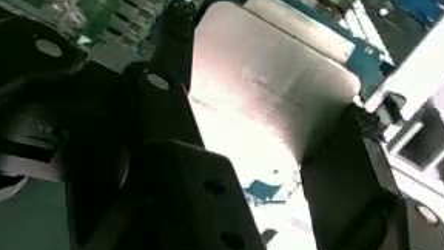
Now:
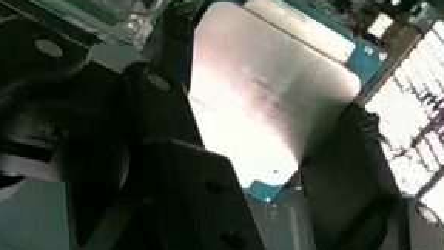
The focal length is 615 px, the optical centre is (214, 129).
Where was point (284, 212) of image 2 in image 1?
hidden
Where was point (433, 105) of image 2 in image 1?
hidden
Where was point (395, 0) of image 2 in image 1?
out of view
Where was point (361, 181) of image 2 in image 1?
on the gripper
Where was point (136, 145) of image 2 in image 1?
on the gripper
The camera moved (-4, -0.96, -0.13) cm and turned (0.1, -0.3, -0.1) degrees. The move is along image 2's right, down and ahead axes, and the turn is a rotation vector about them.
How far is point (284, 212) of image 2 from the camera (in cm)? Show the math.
Same point in image 1: hidden, so can't triangulate
Estimated depth ≈ 33.8 cm
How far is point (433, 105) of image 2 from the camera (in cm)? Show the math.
Same point in image 1: hidden, so can't triangulate
Estimated depth ≈ 27.2 cm
